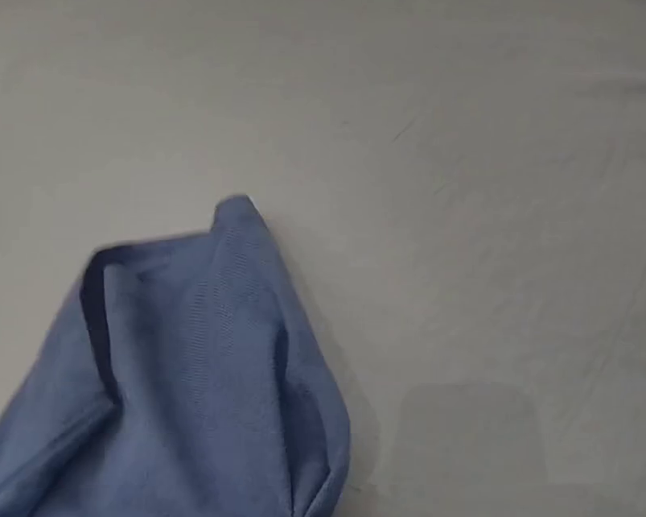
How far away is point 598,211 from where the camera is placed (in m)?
0.21

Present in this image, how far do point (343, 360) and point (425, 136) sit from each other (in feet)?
0.48

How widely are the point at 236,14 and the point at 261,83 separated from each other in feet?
0.49

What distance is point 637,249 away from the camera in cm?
19.6

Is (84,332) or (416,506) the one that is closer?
(416,506)

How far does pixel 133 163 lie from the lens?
25.5 cm

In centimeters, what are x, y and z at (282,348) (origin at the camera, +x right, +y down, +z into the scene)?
(-1.4, 3.1, 15.4)

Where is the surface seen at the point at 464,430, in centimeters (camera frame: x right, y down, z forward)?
(5.0, 5.9, 14.7)

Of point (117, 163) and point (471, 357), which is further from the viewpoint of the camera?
point (117, 163)

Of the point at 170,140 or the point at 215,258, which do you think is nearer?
the point at 215,258

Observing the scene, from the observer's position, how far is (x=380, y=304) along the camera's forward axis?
0.18 meters

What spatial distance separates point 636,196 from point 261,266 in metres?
0.21

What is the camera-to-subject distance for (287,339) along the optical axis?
156 mm

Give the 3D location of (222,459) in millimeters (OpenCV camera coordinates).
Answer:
(-32, 62, 131)

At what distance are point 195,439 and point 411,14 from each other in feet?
1.26

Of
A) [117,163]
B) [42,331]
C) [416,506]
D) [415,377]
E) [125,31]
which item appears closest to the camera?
[416,506]

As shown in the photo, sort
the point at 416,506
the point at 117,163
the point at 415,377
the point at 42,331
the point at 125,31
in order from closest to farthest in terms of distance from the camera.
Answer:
the point at 416,506, the point at 415,377, the point at 42,331, the point at 117,163, the point at 125,31

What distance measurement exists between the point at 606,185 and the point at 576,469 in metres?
0.16

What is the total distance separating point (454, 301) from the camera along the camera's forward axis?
18.1 cm

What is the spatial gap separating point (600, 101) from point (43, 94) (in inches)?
17.45

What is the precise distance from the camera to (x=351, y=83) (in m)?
0.29

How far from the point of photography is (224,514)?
0.12 meters

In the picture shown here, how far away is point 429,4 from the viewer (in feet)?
1.28
